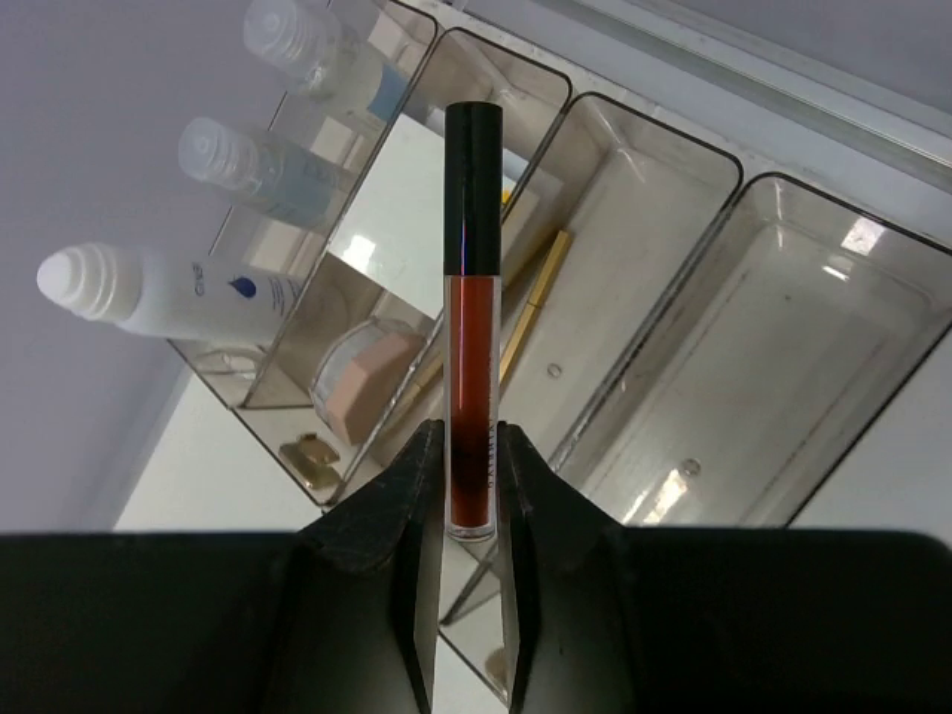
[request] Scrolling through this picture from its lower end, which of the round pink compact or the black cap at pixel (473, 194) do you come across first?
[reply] the round pink compact
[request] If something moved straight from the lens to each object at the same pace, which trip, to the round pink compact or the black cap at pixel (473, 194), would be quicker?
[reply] the black cap
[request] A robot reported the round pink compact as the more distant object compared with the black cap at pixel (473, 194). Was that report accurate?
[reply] yes
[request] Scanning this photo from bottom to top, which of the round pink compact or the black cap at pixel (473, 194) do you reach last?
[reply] the black cap
